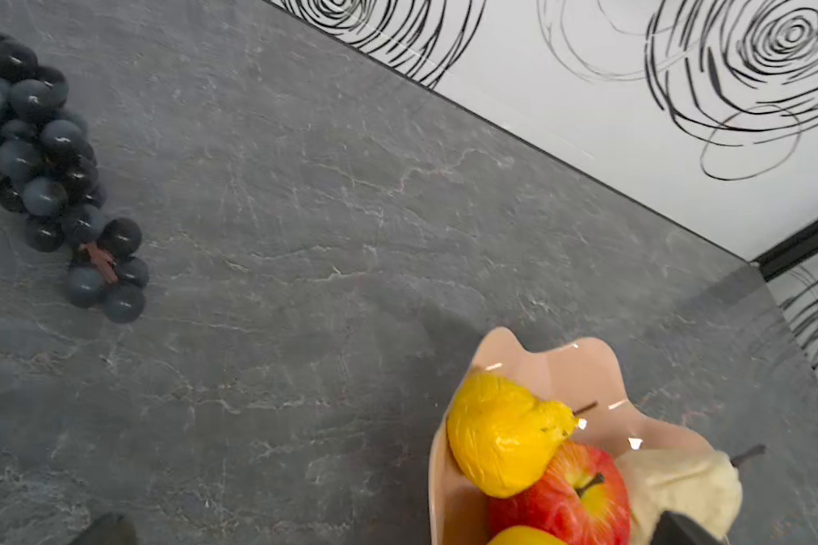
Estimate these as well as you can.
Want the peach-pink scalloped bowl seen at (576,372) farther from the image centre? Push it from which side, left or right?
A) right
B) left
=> B
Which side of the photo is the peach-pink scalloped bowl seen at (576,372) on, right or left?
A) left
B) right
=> B
